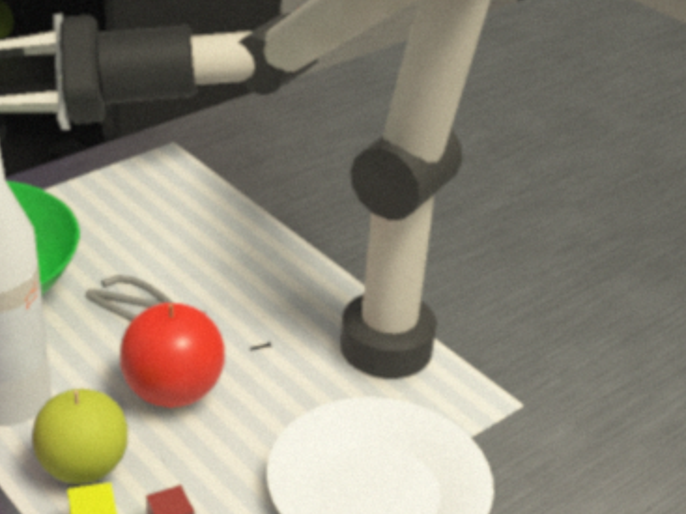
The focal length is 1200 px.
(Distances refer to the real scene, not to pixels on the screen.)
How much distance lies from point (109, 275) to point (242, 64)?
20.8 cm

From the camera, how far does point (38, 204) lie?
0.953 meters

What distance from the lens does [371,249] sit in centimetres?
82.8

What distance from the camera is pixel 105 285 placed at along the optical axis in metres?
0.928

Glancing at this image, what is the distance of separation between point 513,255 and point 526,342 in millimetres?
111

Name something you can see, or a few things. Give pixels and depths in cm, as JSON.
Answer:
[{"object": "plate", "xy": [380, 481], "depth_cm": 78.4}]

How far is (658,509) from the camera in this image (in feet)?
2.585

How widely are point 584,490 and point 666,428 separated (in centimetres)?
9.0

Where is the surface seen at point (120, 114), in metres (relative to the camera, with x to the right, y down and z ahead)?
(-0.312, -0.200, 1.674)

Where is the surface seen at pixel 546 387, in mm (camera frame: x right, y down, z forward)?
(145, 94, 874)

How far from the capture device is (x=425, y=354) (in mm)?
864

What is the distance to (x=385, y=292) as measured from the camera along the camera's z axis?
83.5 centimetres

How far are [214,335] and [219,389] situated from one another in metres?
0.056

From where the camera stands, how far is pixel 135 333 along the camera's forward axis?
80.0 cm

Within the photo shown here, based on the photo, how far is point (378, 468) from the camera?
0.793 meters
